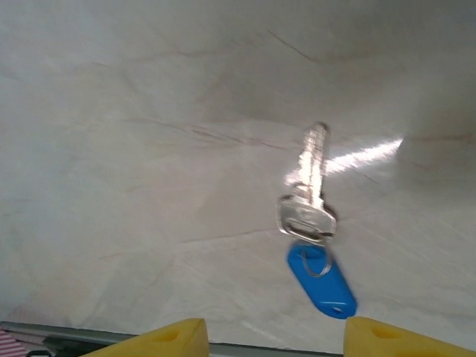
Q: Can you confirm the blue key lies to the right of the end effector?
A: yes
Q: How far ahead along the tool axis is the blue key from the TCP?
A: The gripper's remaining advance to be level with the blue key is 5.3 centimetres.
